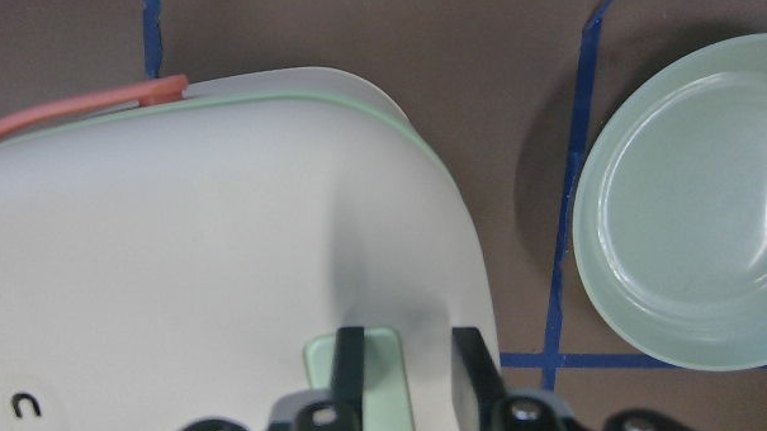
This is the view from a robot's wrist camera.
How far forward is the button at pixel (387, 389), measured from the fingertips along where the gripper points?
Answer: 0.3 inches.
